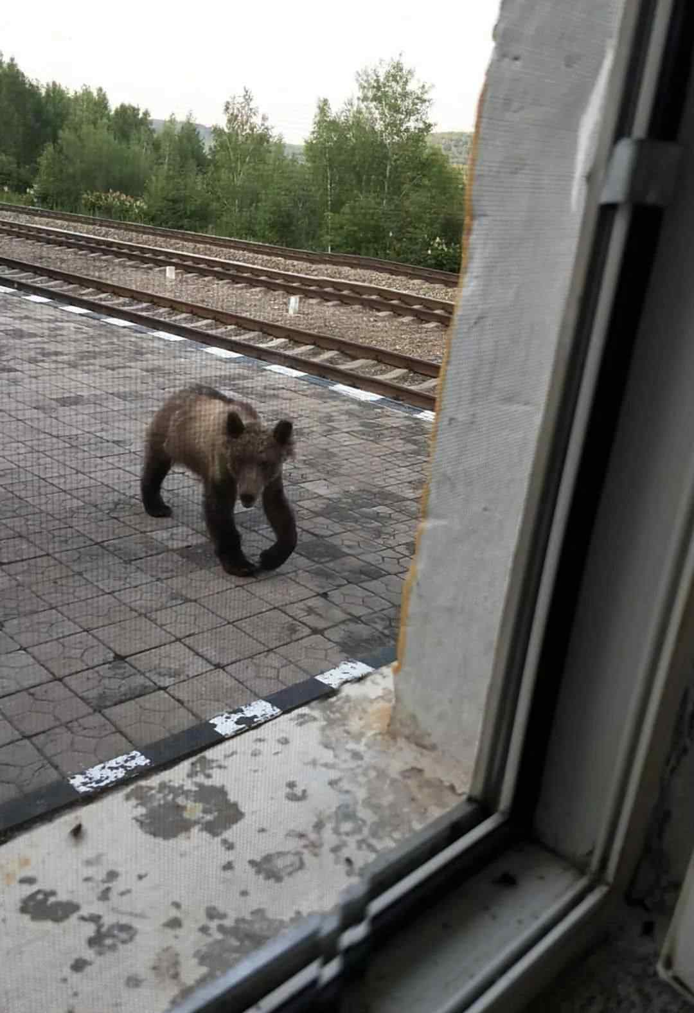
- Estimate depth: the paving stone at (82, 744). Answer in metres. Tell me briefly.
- Depth: 4.57m.
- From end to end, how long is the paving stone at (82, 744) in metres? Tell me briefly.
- Around 0.34m, longest side.
